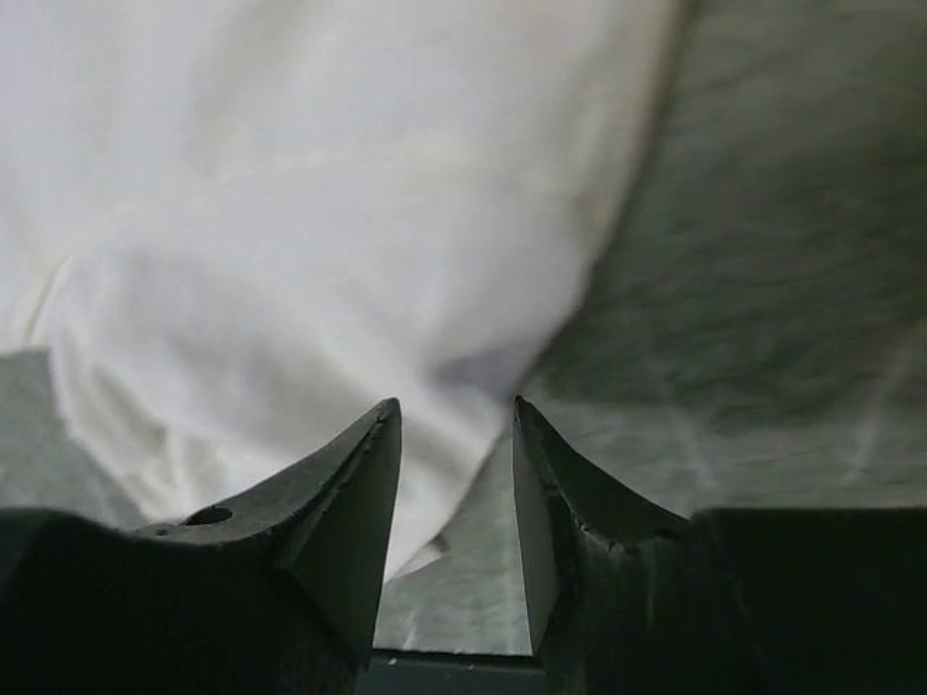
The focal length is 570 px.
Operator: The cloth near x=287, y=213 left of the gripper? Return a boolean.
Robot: true
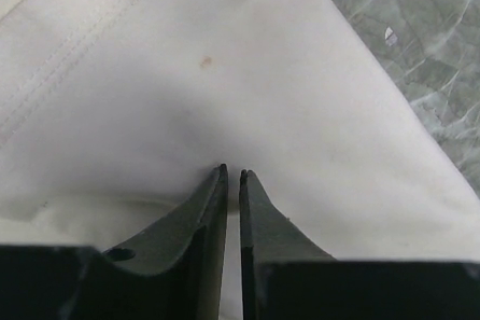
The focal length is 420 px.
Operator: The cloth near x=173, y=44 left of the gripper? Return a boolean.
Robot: true
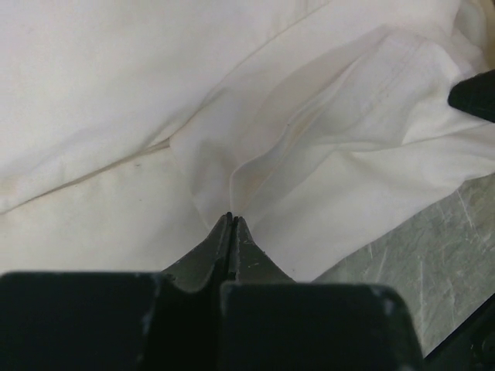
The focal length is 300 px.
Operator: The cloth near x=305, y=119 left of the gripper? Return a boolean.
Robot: false
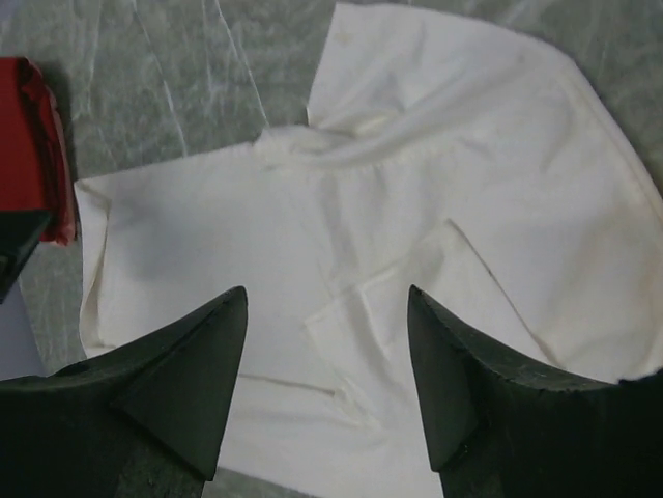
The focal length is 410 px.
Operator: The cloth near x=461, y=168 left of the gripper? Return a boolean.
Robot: false
